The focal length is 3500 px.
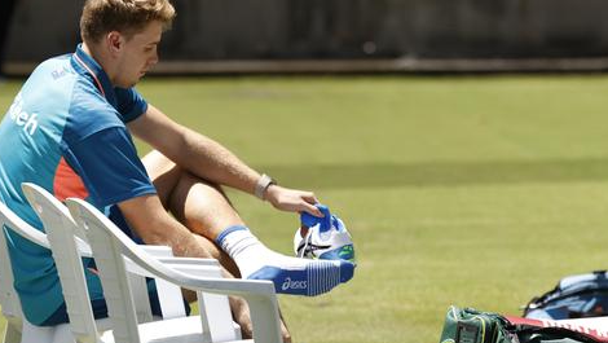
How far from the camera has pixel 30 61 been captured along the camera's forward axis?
48109 millimetres

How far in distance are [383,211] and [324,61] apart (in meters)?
25.6

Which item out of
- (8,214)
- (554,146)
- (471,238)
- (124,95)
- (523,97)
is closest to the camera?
(8,214)

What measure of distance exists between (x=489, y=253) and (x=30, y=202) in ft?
32.2

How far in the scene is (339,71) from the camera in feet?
153

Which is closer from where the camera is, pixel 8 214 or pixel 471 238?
pixel 8 214

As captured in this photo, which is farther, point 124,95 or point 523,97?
point 523,97

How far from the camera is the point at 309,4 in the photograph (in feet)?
160

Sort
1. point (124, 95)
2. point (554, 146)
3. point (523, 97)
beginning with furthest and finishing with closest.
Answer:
1. point (523, 97)
2. point (554, 146)
3. point (124, 95)

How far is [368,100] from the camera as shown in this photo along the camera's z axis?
39.2 meters

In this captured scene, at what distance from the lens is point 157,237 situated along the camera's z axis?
10.2 metres

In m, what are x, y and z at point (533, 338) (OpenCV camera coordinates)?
(0.61, 0.45, 9.34)

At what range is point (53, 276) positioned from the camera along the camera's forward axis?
10.3 metres

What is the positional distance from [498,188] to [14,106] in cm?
1449

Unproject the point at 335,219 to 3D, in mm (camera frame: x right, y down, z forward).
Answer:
(97, 146, 10687)

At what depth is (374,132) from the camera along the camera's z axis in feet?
108

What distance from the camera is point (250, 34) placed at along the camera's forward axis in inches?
1916

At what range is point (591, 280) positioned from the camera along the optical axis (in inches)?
535

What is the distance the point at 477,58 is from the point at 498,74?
2029 millimetres

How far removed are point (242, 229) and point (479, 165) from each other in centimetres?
1709

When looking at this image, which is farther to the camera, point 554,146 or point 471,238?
point 554,146

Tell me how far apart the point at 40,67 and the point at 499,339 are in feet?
7.10

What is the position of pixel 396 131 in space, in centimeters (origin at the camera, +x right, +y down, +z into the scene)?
(87, -38, 3296)
